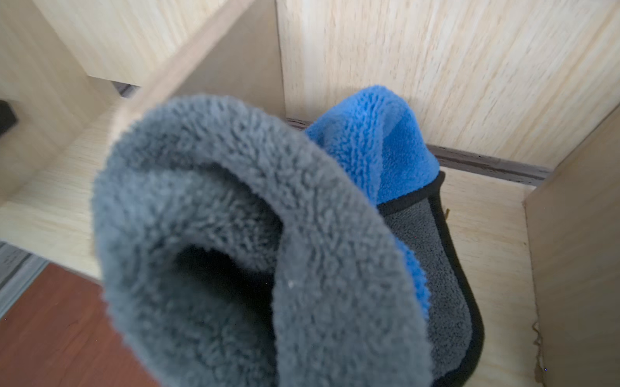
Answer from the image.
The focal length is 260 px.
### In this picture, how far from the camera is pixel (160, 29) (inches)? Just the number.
6.9

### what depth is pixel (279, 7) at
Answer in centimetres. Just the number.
14.0

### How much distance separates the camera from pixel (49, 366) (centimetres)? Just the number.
37.2

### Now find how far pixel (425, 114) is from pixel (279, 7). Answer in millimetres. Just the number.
98

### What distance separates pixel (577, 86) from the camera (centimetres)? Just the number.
11.8

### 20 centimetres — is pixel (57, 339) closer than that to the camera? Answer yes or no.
no

